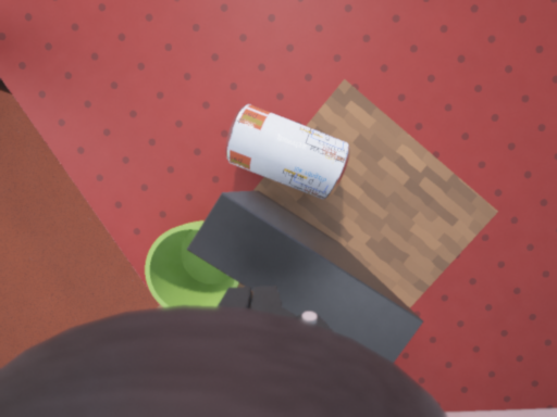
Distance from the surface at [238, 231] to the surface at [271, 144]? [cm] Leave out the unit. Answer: 13.9
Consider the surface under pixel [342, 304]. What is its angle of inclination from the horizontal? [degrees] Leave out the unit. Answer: 0
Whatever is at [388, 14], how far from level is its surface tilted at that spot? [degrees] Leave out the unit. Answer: 0
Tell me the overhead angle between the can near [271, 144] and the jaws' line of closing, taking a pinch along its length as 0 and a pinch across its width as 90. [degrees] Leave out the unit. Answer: 23
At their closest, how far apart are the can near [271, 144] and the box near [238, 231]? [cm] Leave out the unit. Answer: 1.9
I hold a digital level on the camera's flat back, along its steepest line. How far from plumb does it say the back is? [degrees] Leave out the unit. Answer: 85
